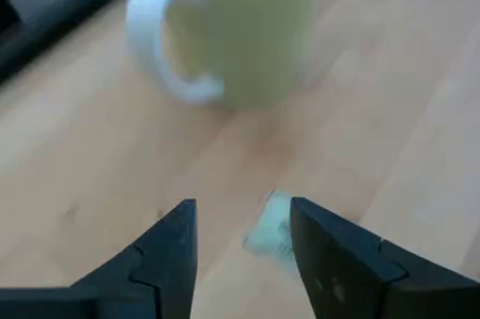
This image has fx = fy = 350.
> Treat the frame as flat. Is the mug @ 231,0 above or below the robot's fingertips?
above
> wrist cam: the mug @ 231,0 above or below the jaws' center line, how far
2.6in up
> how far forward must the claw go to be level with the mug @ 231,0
2.6in
